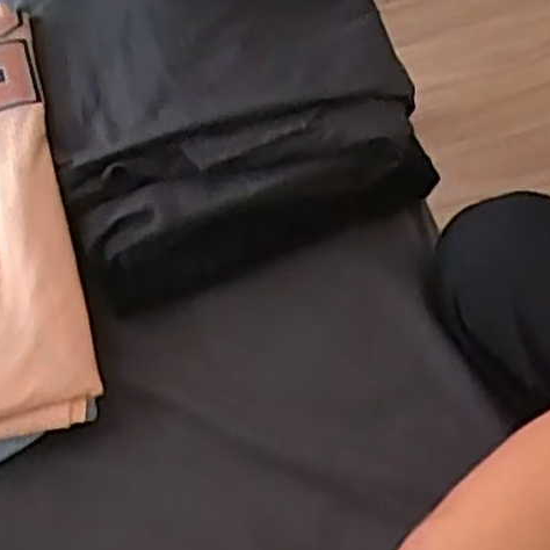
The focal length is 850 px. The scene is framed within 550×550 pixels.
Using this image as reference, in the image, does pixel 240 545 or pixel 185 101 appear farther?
pixel 185 101

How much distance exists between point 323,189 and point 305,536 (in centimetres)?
22.4

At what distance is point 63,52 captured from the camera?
25.25 inches

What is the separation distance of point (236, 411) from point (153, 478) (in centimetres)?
6.5

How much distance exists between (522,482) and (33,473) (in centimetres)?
31.3

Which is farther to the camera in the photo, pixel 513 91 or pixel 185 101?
pixel 513 91

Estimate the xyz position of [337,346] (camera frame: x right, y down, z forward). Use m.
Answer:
(0.040, 0.046, 0.560)

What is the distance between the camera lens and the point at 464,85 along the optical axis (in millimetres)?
1197

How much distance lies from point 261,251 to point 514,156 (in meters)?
0.651

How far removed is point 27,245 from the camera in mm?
574

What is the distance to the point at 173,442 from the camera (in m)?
0.549

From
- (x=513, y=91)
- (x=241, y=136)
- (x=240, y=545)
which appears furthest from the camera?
(x=513, y=91)

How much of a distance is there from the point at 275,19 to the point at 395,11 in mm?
718

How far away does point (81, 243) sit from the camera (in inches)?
23.42

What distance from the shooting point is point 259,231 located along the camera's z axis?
591mm

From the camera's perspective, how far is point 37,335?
1.776 feet

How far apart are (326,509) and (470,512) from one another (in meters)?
0.165

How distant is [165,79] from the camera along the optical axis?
59.8cm

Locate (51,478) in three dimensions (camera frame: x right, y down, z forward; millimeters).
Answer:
(-137, 125, 539)

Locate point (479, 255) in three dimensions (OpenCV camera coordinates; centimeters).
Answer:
(13.5, -1.3, 56.2)

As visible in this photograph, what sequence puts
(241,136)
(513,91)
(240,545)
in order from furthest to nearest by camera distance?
(513,91) → (241,136) → (240,545)

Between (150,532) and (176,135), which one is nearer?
(150,532)

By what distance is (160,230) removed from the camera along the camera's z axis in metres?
0.578
